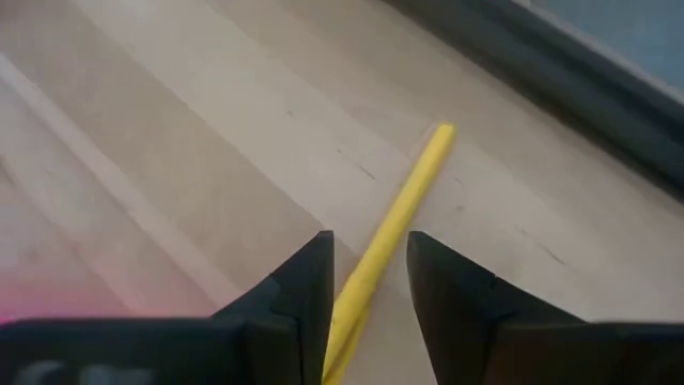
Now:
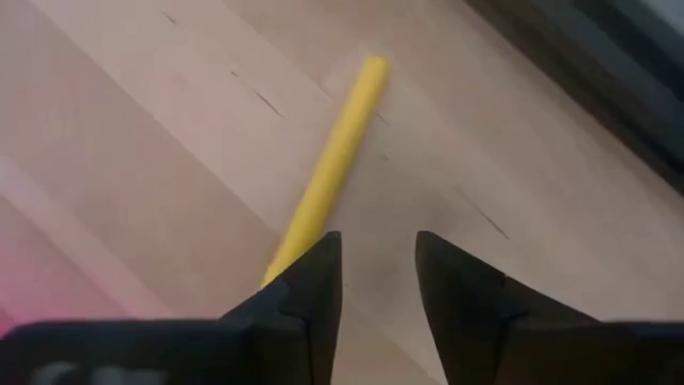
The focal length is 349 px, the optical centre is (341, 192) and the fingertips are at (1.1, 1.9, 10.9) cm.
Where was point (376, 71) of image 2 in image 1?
[445, 135]
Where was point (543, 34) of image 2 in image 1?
[572, 106]
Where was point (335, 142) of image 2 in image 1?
[407, 190]
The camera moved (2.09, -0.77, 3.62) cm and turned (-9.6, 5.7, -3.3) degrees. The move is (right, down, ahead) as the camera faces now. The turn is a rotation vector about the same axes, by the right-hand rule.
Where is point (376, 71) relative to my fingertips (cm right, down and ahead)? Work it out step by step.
Match in image 1: (445, 135)
Lens distortion: small
Without the rotation = (445, 135) rotated by (9.6, -5.7, 3.3) degrees = (416, 80)
Parallax in x = 416 - 376 = 40 px
Pixels from centre = 416 - 341 = 75 px
Depth = (focal length * move right - pixels from centre * move ahead) / parallax = (349 * 2.09 - 75 * 3.62) / 40 = (729.41 - 271.5) / 40 = 457.91 / 40 = 11.4 cm
Right of the camera = (x - centre x) * depth / focal length = (376 - 341) * 11.4 / 349 = 1.1 cm
Down from the camera = (y - centre y) * depth / focal length = (71 - 192) * 11.4 / 349 = -4.0 cm
Offset = (right, down, depth) - fingertips = (1.1, -4.0, 11.4) - (1.1, 1.9, 10.9) = (0.0, -5.9, 0.5) cm
If I closed now, would that point be between the fingertips? no
